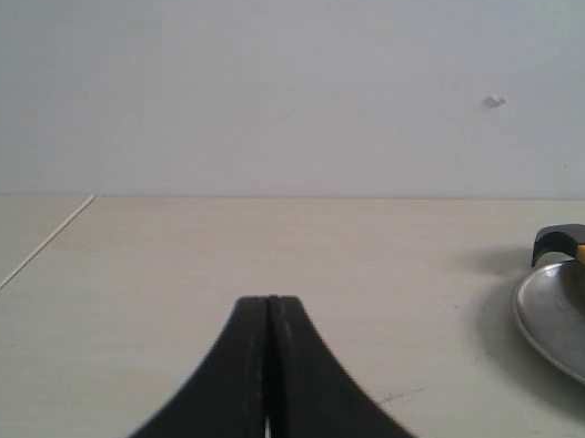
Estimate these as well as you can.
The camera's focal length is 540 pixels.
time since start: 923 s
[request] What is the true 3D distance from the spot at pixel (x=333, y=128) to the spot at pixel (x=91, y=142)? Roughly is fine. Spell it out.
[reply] Thirty-two centimetres
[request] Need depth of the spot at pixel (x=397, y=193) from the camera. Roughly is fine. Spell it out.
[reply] Seventy centimetres
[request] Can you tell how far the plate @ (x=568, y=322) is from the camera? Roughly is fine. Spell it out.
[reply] Forty-six centimetres
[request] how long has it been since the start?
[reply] it's been 923 s since the start.
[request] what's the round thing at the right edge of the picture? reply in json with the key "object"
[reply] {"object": "shiny metal dish"}
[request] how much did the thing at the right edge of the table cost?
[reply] can't tell from a photo
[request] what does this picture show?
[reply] a mostly empty light wooden surface against a pale wall, with a round metal dish and a black and yellow item at the right edge and a dark gripper at the bottom.
